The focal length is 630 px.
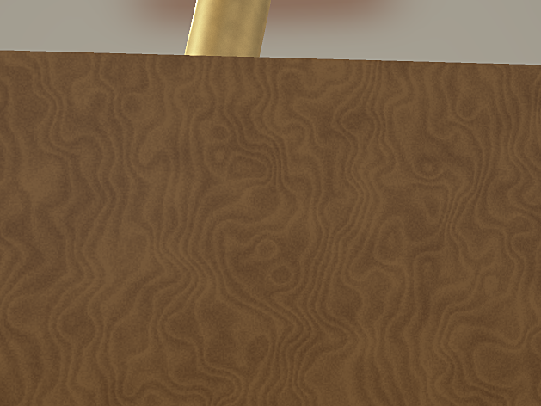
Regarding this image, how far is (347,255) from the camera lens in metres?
0.252

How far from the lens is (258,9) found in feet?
1.993

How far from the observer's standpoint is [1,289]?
224 mm

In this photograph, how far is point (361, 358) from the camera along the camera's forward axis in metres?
0.254

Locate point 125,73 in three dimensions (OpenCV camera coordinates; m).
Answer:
(-0.054, -0.048, 0.233)

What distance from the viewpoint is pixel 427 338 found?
10.24 inches

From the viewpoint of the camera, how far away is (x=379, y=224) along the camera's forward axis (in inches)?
10.05

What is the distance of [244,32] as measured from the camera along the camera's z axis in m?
0.596

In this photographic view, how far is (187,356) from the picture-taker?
0.239 meters

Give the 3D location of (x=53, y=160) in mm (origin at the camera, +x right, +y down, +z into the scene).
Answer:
(-79, -16, 228)

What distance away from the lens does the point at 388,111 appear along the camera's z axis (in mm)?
256
